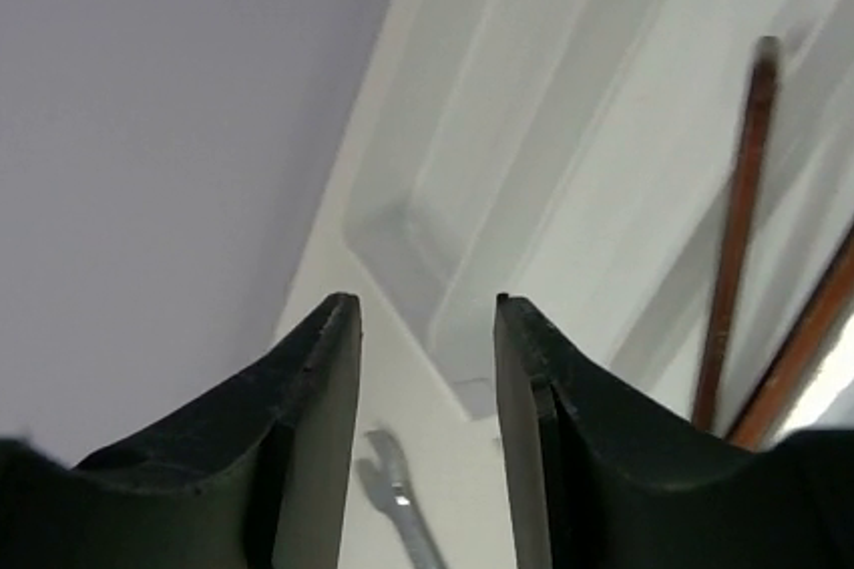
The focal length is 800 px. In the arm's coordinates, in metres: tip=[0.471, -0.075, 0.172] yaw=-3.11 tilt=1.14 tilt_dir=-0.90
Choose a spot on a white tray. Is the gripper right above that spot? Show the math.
White tray: pixel (593, 25)
Spot straight below the gripper: (837, 255)
Offset right in the image ≈ -0.084 m
Offset up in the image ≈ 0.081 m
Image right, in the arm's axes = (cos(yaw), sin(yaw)) = (cos(-3.11), sin(-3.11)) = (-1.000, -0.032)
Image up, in the arm's axes = (-sin(yaw), cos(yaw)) = (0.032, -1.000)
Move = offset right · image right + offset up · image up = -0.084 · (-1.000, -0.032) + 0.081 · (0.032, -1.000) = (0.087, -0.078) m
Goal = tip + move = (0.471, -0.075) + (0.087, -0.078) = (0.558, -0.153) m
Length of the move = √(0.087² + (-0.078)²) = 0.117 m
Lined up (within 0.02 m)? 0.117 ≥ 0.02, so no
